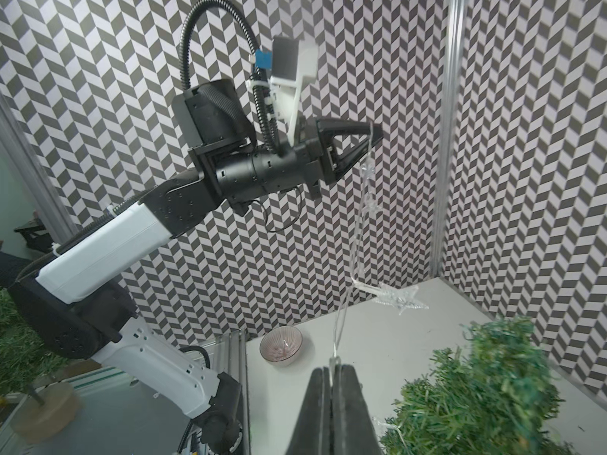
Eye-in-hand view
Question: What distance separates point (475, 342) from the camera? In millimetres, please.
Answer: 184

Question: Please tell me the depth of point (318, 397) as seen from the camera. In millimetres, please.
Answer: 73

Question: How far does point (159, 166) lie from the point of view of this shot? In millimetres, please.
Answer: 629

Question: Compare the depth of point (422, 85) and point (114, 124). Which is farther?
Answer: point (422, 85)

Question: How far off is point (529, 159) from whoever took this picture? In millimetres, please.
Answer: 533

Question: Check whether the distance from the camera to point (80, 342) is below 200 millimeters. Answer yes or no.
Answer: no

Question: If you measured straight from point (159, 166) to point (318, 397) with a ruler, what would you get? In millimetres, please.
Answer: 680

